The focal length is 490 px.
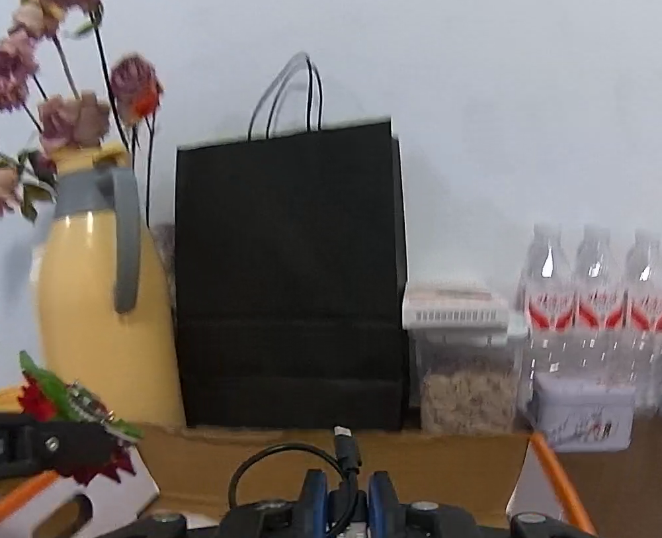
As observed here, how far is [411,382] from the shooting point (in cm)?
49.6

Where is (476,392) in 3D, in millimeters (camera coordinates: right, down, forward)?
(139, 115, 446)

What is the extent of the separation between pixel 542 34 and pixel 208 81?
43.2 centimetres

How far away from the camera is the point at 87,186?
416 millimetres

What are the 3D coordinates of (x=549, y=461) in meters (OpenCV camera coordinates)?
(0.133, 0.112, 0.260)

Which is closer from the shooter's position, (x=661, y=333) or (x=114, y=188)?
(x=114, y=188)

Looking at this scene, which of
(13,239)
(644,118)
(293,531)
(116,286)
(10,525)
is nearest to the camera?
(293,531)

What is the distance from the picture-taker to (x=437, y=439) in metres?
0.318

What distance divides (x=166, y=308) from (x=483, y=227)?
36.2 cm

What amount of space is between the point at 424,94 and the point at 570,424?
0.406 meters

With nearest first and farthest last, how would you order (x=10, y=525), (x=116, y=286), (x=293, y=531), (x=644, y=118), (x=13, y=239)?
(x=293, y=531)
(x=10, y=525)
(x=116, y=286)
(x=644, y=118)
(x=13, y=239)

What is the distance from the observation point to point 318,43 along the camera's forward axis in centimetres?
59.0

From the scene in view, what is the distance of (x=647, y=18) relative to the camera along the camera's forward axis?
1.594 ft

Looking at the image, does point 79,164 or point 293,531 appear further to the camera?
point 79,164

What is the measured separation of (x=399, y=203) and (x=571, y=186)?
22.2cm

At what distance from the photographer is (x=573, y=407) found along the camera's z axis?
419 millimetres

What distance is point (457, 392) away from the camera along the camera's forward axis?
1.478 ft

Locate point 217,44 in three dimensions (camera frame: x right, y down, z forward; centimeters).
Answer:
(-15.5, -31.5, 62.0)

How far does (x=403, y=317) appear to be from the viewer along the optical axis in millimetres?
427

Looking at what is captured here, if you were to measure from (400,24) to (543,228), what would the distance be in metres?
0.306

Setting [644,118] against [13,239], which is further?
[13,239]

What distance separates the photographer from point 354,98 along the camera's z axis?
23.06 inches

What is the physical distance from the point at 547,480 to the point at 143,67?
507 millimetres
